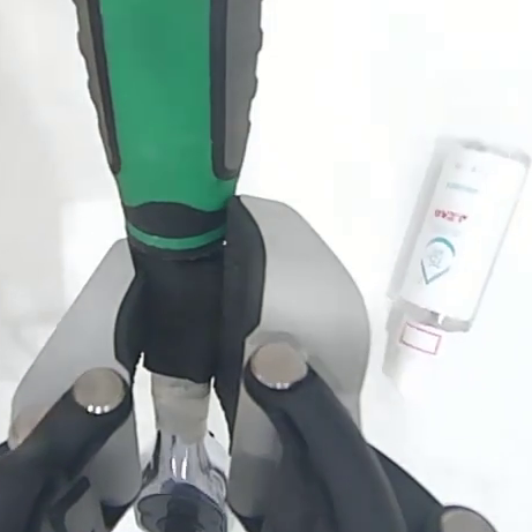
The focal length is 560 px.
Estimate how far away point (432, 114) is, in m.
0.314
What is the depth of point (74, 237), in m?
0.345
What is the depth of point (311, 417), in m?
0.080
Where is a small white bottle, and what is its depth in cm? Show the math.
Position in the image: (461, 227)
Opposite edges: (401, 389), (489, 146)
Size in the image = sqrt((489 - 401)**2 + (389 - 146)**2) = 258 px
Real size ~ 13.5 cm
Distance = focal length * real size / size in the image = 560 * 13.5 / 258 = 29.3 cm
